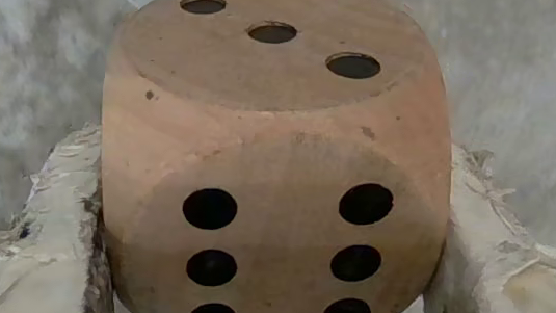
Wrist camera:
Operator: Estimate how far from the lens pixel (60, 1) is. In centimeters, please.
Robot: around 51.6 centimeters
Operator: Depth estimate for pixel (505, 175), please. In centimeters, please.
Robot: around 54.4 centimeters
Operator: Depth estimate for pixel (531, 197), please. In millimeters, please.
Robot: around 546 millimeters
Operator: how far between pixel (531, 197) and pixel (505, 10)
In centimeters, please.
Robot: around 14.5 centimeters
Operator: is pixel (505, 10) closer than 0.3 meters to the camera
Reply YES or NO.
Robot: NO
